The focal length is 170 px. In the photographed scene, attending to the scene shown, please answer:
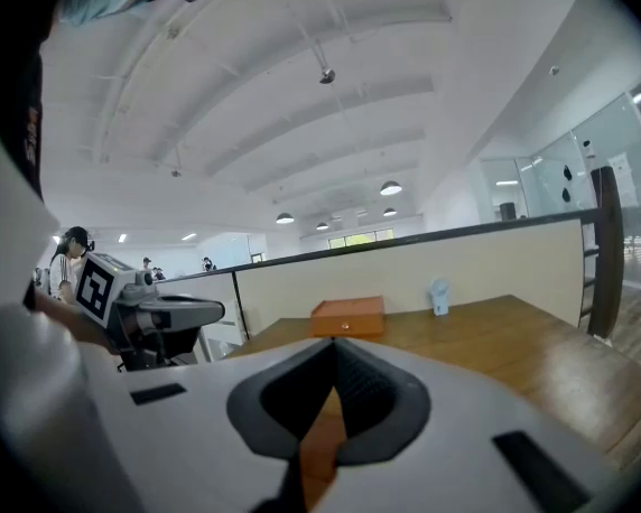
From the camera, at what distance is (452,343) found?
1.065ft

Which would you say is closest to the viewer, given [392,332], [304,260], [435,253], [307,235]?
[392,332]

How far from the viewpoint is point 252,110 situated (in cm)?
239.1

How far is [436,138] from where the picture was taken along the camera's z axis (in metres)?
2.674

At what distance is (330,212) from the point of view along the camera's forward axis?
6.091 metres

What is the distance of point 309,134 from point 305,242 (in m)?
3.789

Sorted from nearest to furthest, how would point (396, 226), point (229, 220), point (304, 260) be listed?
1. point (304, 260)
2. point (229, 220)
3. point (396, 226)

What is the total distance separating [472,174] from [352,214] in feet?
13.057

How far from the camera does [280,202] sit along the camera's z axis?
18.777ft

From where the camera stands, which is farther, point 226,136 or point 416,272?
point 226,136

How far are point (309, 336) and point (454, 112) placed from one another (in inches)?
140.86

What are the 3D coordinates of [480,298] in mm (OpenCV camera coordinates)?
(591, 163, 465)

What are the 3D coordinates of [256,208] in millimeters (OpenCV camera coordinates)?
(-2111, -1535, 5258)

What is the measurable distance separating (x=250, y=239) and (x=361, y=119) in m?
4.640

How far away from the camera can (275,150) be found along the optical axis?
138.93 inches

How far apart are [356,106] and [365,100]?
214mm

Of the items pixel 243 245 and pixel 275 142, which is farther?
pixel 243 245

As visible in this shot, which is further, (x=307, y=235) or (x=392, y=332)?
(x=307, y=235)

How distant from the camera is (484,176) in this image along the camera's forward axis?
2169 mm

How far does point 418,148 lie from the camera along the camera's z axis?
11.779ft

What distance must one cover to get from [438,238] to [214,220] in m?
5.220

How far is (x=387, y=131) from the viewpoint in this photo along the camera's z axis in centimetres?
313.2

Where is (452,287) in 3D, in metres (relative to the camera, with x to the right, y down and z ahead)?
(0.480, 0.117, 0.510)
